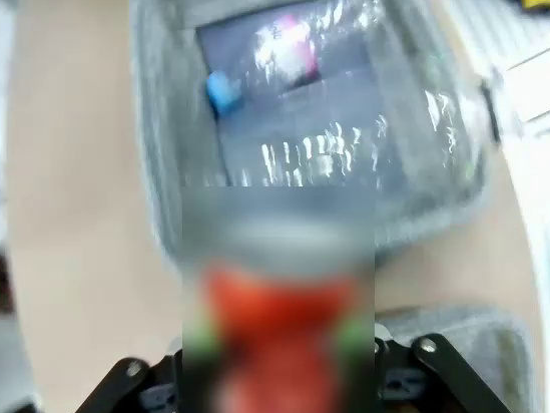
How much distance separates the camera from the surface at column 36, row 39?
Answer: 0.423 m
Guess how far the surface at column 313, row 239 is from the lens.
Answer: 0.111 m
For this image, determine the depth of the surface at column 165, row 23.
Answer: 0.272 m
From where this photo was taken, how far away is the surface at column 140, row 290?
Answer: 0.340 m
